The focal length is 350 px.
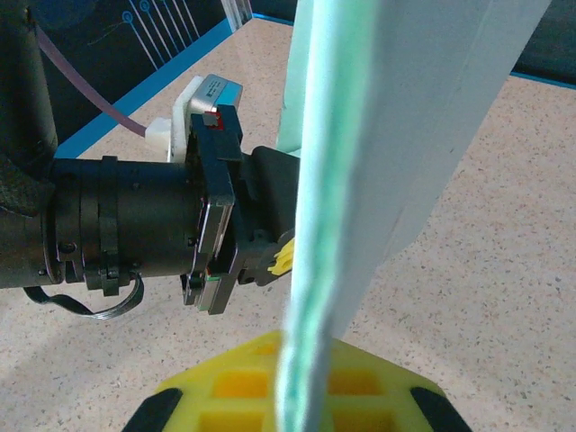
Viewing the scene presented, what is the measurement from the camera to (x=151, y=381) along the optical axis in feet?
1.053

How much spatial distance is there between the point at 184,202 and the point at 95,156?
45.3 cm

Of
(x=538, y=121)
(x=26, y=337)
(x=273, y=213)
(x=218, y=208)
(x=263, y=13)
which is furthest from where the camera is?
(x=263, y=13)

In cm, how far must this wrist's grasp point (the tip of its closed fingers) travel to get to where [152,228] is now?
8.9

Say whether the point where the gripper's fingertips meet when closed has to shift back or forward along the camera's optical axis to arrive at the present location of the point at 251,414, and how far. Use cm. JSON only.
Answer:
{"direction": "back", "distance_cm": 3.5}

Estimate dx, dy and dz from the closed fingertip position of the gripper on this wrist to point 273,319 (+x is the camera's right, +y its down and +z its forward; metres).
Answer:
(-0.017, 0.060, 0.239)

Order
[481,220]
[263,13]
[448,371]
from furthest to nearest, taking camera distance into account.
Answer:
[263,13], [481,220], [448,371]

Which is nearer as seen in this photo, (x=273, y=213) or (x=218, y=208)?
(x=218, y=208)

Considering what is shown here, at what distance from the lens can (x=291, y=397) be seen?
0.199 feet

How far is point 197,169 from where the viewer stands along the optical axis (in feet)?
0.513

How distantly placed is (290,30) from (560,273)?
552 mm

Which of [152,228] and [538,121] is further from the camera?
[538,121]

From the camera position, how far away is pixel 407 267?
33.4cm

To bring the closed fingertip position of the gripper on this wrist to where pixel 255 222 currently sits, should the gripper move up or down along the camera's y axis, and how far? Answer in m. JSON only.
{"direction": "up", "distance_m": 0.033}

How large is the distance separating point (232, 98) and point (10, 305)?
1.254 ft

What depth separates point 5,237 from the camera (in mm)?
129

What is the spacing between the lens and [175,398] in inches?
2.39

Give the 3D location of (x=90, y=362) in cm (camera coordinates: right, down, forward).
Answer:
(-19.6, 14.0, 34.3)

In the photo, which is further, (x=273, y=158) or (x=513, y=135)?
(x=513, y=135)

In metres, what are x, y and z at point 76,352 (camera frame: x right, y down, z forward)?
(-0.214, 0.134, 0.352)

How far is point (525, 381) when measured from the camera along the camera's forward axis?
266mm

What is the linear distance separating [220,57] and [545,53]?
483 mm

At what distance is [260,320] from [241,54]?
475 millimetres

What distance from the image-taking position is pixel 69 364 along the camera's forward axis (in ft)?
1.135

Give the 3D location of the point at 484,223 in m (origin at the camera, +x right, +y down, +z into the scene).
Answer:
(0.192, 0.004, 0.344)

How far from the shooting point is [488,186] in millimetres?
366

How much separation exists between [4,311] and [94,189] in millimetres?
372
